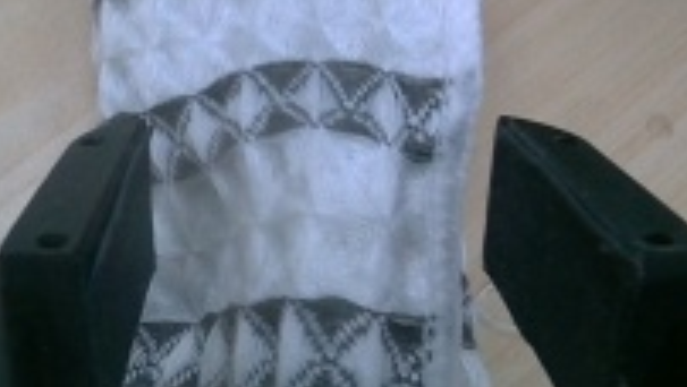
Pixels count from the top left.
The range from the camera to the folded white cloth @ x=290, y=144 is 11 cm.
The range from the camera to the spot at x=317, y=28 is 12 cm.
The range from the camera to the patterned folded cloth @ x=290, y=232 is 10 cm.
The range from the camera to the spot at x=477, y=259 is 15 cm.
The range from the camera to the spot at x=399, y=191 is 10 cm.
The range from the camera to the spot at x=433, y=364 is 10 cm.
